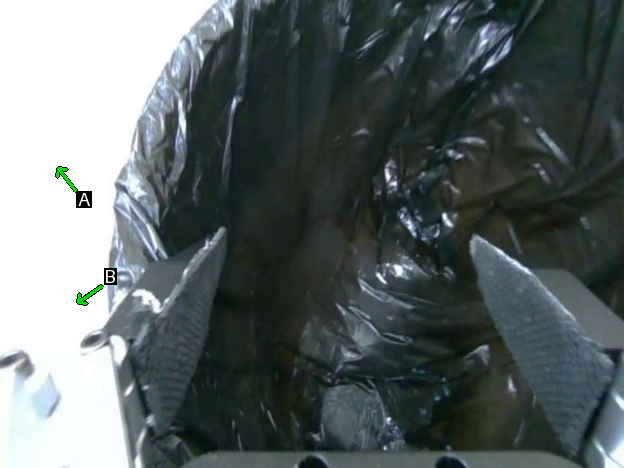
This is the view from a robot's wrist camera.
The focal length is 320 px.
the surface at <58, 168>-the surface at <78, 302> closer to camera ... surface at <78, 302>
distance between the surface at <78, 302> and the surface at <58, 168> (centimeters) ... 14
